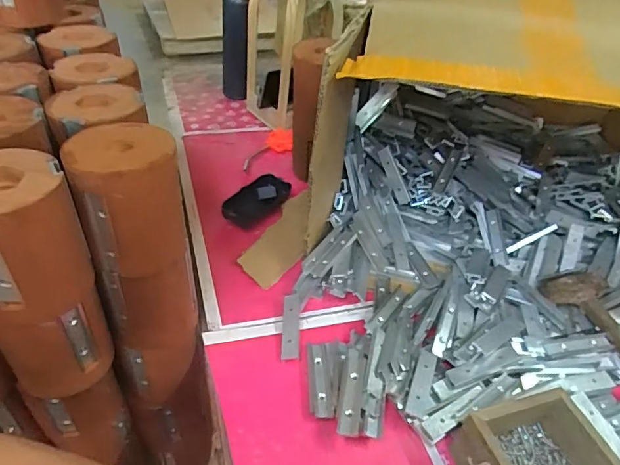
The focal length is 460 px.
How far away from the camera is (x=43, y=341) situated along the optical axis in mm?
345

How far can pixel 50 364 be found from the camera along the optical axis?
36.5 cm

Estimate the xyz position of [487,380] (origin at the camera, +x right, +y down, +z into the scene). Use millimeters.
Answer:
(179, 150, 462)

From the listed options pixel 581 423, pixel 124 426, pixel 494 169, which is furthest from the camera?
pixel 494 169

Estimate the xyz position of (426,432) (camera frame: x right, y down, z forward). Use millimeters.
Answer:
(107, 183, 419)

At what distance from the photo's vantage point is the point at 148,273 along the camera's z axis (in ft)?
1.225

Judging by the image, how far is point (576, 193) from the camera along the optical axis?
0.612 m

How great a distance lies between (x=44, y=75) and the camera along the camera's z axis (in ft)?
1.400

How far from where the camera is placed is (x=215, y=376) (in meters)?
0.454

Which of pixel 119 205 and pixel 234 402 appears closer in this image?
pixel 119 205

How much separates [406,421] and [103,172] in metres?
0.335

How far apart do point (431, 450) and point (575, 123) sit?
59.2 centimetres

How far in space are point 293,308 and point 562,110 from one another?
55.3cm

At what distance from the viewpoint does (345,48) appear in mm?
406

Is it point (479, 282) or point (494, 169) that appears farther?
point (494, 169)

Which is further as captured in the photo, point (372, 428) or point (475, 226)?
point (475, 226)

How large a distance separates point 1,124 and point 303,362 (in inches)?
13.22

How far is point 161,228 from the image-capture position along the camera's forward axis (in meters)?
0.357

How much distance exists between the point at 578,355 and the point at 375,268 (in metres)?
0.237

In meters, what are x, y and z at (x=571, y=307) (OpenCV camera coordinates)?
(0.309, 0.089, 0.543)

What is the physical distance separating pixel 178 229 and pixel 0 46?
0.290 m

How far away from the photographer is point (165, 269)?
0.380m

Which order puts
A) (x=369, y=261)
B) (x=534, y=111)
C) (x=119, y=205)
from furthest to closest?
(x=534, y=111), (x=369, y=261), (x=119, y=205)
